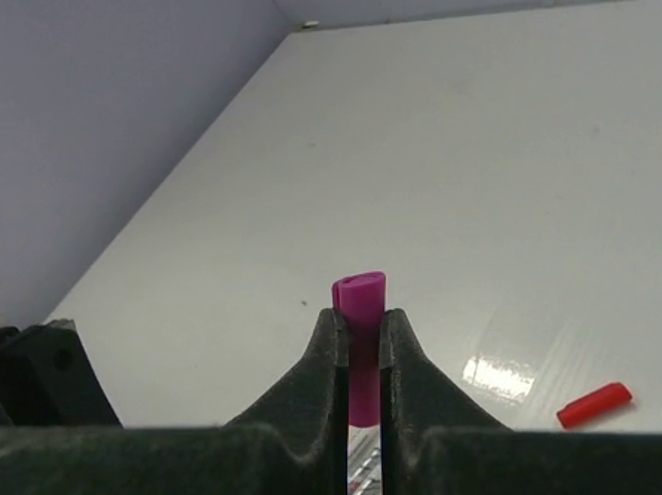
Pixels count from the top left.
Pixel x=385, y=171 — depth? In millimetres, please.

559

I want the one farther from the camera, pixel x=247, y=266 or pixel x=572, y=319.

pixel x=247, y=266

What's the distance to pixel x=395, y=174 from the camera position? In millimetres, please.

548

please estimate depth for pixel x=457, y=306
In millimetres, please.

417

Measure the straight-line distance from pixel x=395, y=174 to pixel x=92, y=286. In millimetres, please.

401

